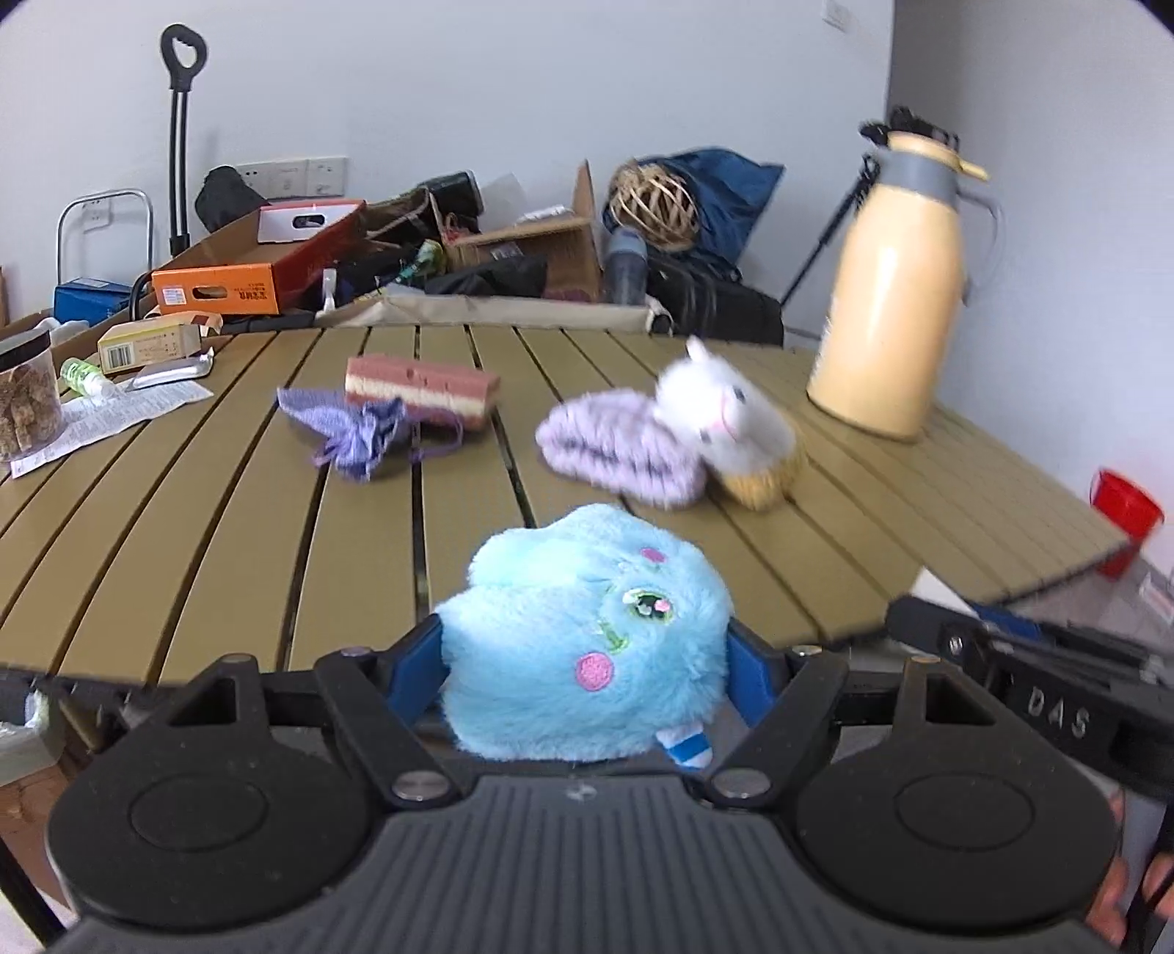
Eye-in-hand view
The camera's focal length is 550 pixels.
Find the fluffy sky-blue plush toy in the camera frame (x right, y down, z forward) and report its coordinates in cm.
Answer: [0.1, 3.7, 12.5]
